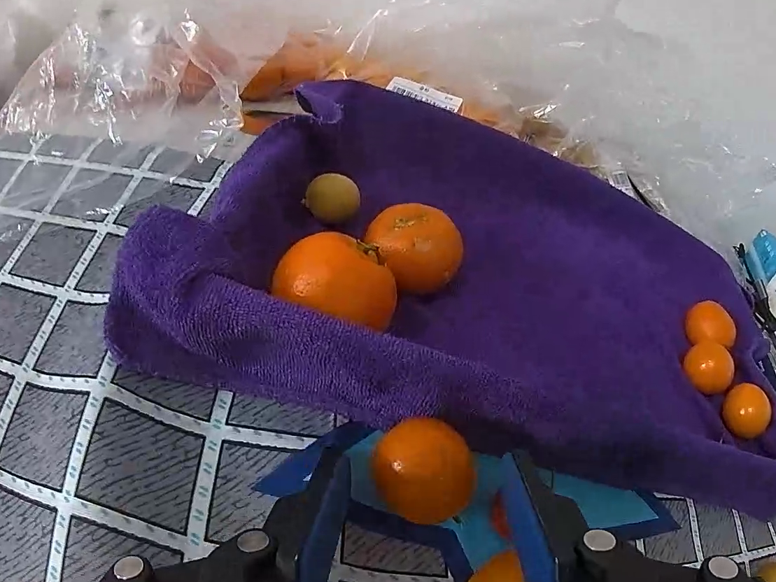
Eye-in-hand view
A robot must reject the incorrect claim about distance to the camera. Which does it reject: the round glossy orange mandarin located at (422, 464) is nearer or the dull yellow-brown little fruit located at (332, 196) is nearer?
The dull yellow-brown little fruit is nearer
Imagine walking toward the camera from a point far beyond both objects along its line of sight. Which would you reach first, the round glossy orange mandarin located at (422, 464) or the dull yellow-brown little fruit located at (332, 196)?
The dull yellow-brown little fruit
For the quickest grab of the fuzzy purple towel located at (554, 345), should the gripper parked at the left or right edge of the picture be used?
Right
